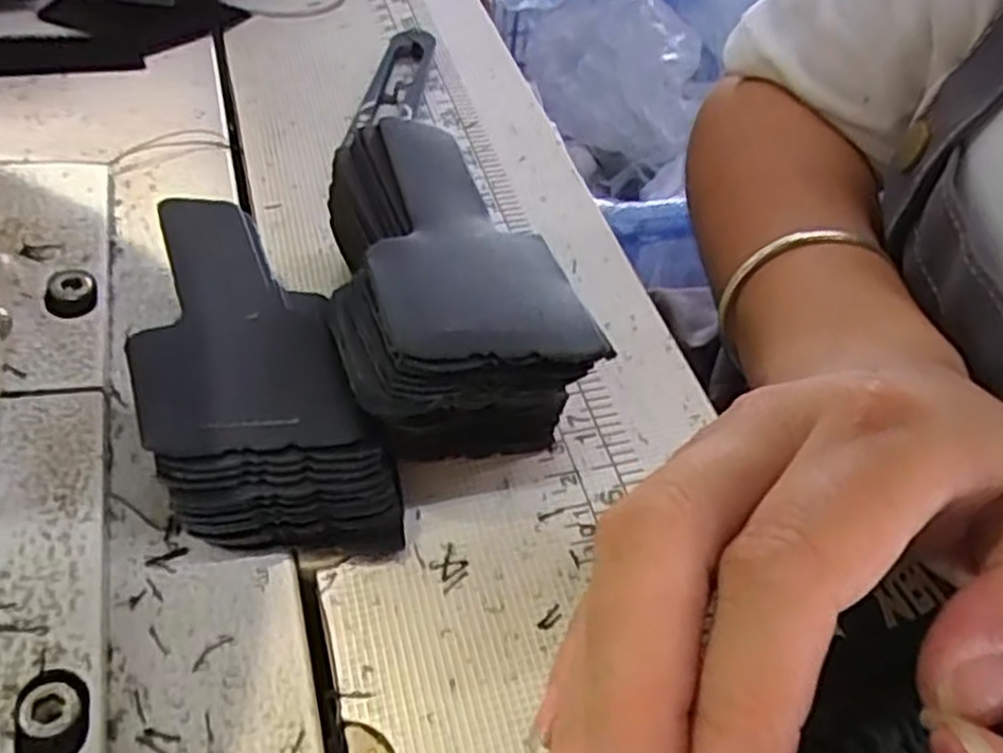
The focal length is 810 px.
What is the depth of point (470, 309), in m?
0.193
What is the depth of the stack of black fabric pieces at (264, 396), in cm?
20.3
